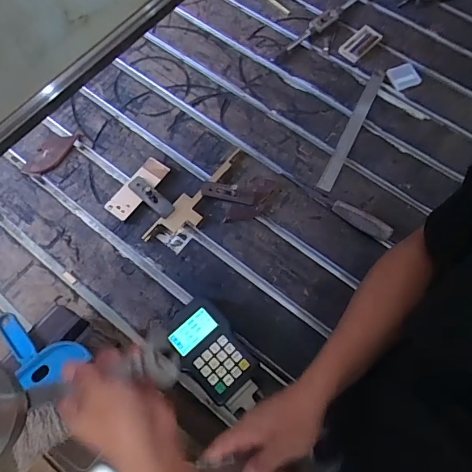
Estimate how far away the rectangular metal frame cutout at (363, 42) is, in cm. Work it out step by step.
Opposite edges: (344, 58), (375, 30)
Real size ≈ 9.2 cm
Size in pixels = √((375 − 344)² + (58 − 30)²) = 42 px
Focal length ≈ 390 px
Distance = focal length × real size / size in pixels = 390 × 9.2 / 42 = 85.4 cm
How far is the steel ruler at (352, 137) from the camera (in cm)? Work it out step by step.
Opposite edges: (381, 71), (322, 190)
Real size ≈ 26.7 cm
Size in pixels = √((381 − 322)² + (190 − 71)²) = 133 px
Distance = focal length × real size / size in pixels = 390 × 26.7 / 133 = 78.3 cm
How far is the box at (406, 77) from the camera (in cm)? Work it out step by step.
Opposite edges: (389, 81), (417, 72)
Real size ≈ 6.2 cm
Size in pixels = √((417 − 389)² + (81 − 72)²) = 29 px
Distance = focal length × real size / size in pixels = 390 × 6.2 / 29 = 83.4 cm
